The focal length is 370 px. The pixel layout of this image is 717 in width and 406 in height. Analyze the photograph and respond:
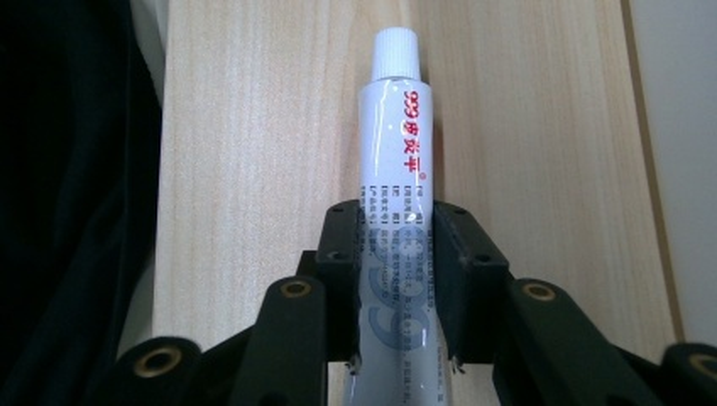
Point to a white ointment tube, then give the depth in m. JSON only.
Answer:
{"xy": [398, 159], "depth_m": 0.089}

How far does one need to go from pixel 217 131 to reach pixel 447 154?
0.078 metres

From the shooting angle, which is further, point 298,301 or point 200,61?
point 200,61

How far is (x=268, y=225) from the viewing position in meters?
0.119

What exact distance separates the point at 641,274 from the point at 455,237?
0.076 meters

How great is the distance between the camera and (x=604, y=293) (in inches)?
4.40

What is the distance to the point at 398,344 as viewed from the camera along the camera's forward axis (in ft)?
0.278

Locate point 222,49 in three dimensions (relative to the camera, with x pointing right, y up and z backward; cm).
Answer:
(-4.8, 5.4, -13.0)

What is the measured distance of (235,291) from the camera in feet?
0.381

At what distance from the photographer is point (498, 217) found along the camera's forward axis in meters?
0.117

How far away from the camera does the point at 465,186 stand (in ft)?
0.390

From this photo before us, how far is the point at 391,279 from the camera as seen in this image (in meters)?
0.087

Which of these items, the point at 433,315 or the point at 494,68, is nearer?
the point at 433,315

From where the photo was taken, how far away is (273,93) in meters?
0.127

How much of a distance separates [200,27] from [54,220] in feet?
0.368

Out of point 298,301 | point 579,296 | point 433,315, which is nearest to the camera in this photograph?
point 298,301

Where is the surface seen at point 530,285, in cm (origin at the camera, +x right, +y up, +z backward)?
(3.2, -1.5, -6.9)

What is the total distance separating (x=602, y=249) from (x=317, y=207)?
0.091 metres
